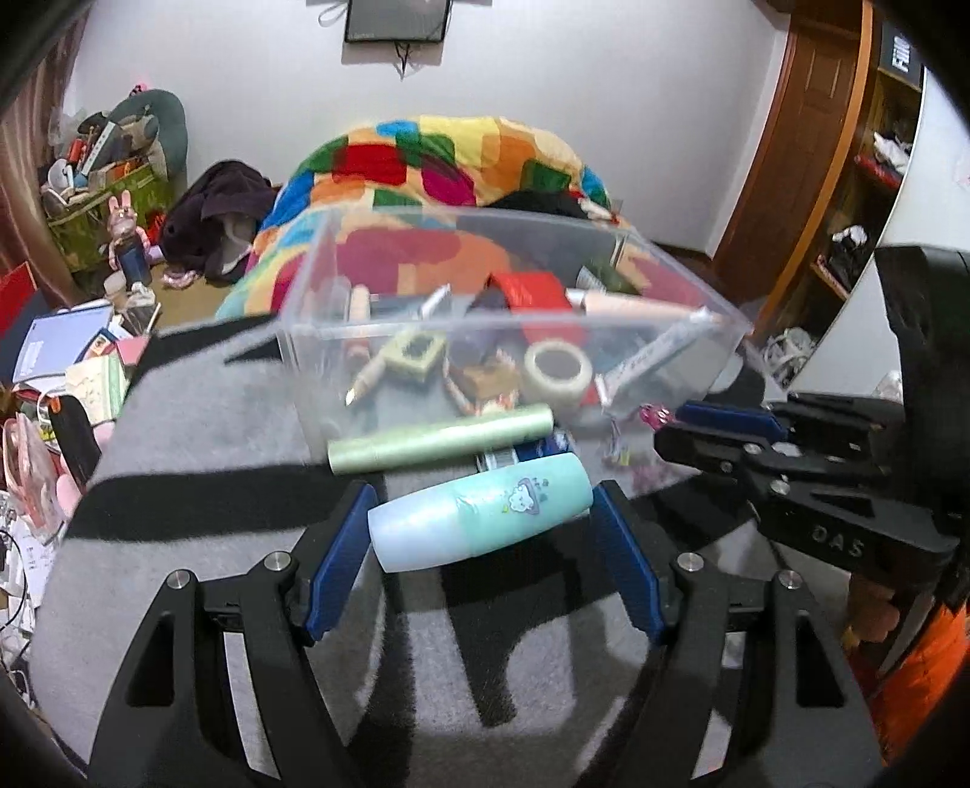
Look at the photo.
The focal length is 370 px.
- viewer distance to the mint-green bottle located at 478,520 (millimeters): 102
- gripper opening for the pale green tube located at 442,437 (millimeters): 18
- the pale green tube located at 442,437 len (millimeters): 106
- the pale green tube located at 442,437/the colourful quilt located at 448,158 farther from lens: colourful quilt
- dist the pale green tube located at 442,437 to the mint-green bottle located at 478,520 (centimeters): 6.8
